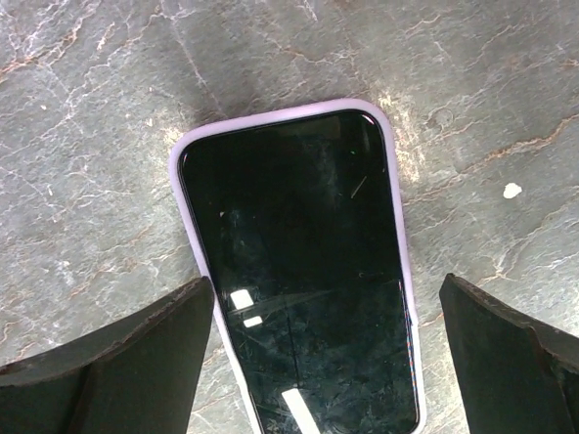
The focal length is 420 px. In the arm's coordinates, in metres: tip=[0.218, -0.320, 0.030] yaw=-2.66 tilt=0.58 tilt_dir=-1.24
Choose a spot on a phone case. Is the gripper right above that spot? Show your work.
Phone case: at (342, 105)
Where the gripper would land: (326, 277)
Offset right in the image ≈ 0.006 m
Offset up in the image ≈ 0.061 m
Image right, in the arm's axes = (cos(yaw), sin(yaw)) = (cos(-2.66), sin(-2.66)) = (-0.886, -0.463)
Image up, in the arm's axes = (-sin(yaw), cos(yaw)) = (0.463, -0.886)
Move = offset right · image right + offset up · image up = 0.006 · (-0.886, -0.463) + 0.061 · (0.463, -0.886) = (0.023, -0.057) m
New position = tip + move = (0.218, -0.320) + (0.023, -0.057) = (0.241, -0.377) m
Length of the move = √(0.023² + (-0.057)²) = 0.061 m
Lined up (within 0.02 m)? 0.061 ≥ 0.02, so no
